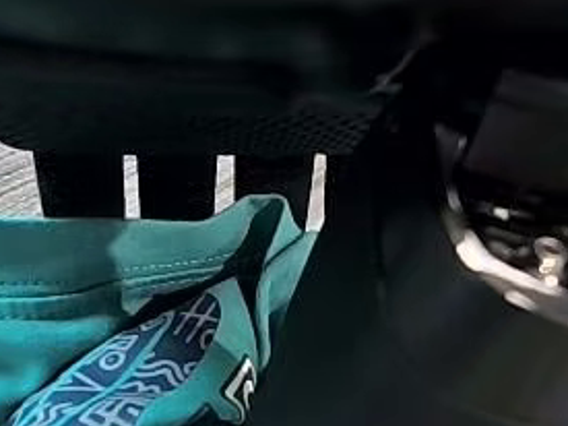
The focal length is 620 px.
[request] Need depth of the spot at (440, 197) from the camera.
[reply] I'd say 58 mm.
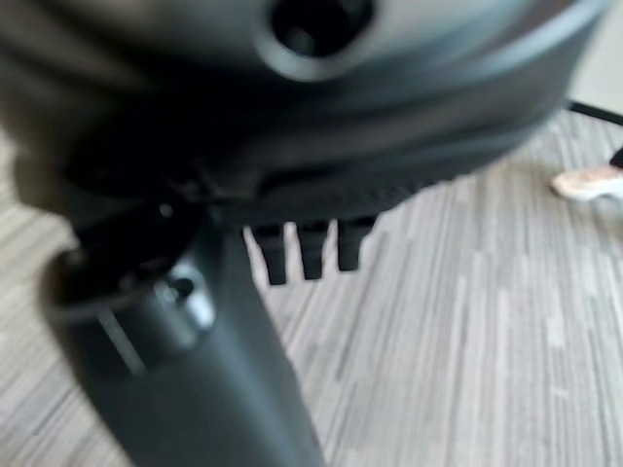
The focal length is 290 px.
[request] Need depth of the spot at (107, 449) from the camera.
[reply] I'd say 452 mm.
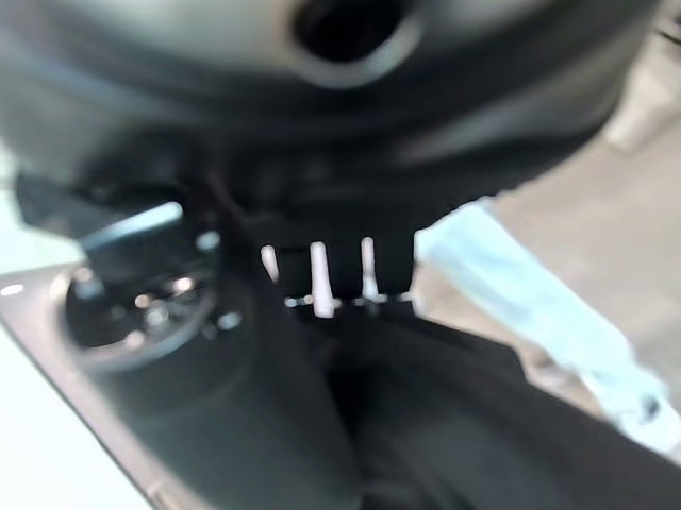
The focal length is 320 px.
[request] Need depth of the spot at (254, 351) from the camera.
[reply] I'd say 64 mm.
